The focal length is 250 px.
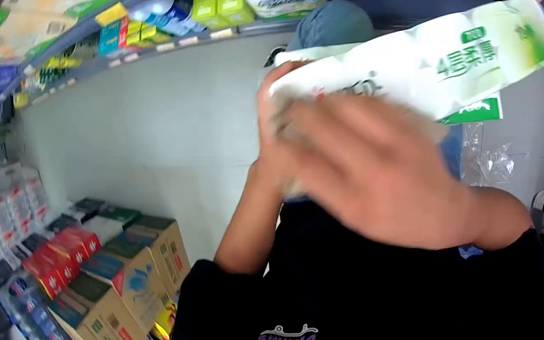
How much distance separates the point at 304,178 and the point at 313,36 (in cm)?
36.1

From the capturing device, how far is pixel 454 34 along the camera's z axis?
16.2 centimetres

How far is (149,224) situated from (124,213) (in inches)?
6.41

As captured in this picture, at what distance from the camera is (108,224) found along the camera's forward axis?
98.5 centimetres

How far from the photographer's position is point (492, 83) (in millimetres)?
159

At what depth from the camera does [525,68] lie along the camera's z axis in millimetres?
143

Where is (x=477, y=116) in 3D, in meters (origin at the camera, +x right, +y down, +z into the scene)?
(0.307, -0.079, 0.280)

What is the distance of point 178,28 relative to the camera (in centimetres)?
63.7

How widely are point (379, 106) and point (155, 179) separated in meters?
1.09

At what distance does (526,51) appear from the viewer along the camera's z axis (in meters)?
0.14

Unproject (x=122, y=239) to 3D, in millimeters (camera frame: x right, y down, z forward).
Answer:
(-650, 297, 911)

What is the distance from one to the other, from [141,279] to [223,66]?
2.853 feet

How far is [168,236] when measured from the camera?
3.330ft

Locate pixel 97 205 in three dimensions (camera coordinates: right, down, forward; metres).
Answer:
(-0.959, 0.202, 1.119)

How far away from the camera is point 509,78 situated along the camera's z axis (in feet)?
0.50

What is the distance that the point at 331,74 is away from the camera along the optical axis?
0.644ft

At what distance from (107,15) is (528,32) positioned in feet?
2.51
